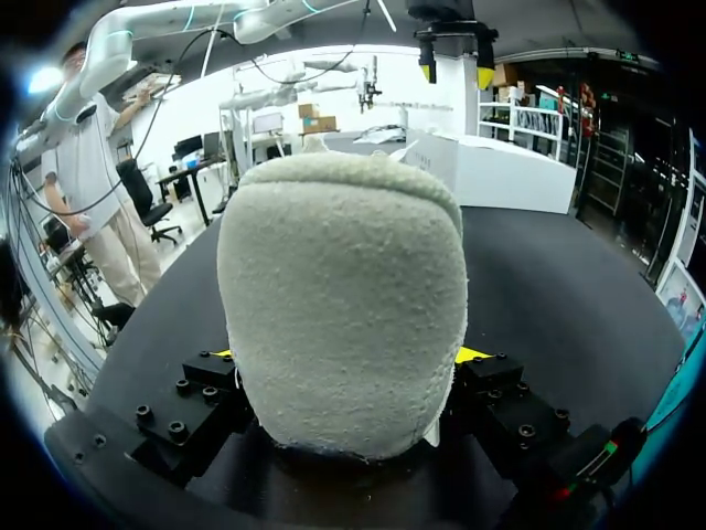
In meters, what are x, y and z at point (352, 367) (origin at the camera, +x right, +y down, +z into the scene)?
(-0.001, 0.024, 0.049)

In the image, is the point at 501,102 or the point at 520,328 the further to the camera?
the point at 501,102

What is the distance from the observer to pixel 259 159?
12.681ft

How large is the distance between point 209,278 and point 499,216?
0.39m

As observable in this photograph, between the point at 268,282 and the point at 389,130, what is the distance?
4.700 feet

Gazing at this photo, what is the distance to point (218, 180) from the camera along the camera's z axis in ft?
6.53

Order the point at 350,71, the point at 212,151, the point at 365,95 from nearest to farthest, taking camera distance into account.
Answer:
the point at 350,71 < the point at 365,95 < the point at 212,151

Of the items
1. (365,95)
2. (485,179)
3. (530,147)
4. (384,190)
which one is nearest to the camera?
(384,190)

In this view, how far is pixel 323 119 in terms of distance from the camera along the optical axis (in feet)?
11.32

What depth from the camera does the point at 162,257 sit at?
1.78m

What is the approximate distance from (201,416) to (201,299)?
0.548 ft

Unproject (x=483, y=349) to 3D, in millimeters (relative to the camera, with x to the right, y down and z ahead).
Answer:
(84, 58, 129)

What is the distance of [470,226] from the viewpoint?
10.85 inches

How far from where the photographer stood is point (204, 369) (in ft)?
0.21

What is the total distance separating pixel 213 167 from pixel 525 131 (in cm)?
426.1

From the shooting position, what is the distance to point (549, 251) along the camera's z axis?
21.9 cm

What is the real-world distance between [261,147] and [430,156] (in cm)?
427.4

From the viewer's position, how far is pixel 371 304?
0.155ft

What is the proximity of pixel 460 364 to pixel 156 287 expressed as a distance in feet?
0.98

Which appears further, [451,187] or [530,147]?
[530,147]

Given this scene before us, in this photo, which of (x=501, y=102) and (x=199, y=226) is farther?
(x=501, y=102)

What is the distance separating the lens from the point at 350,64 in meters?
1.11

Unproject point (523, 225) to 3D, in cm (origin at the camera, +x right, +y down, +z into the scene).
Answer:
(24.9, -5.2, 27.8)
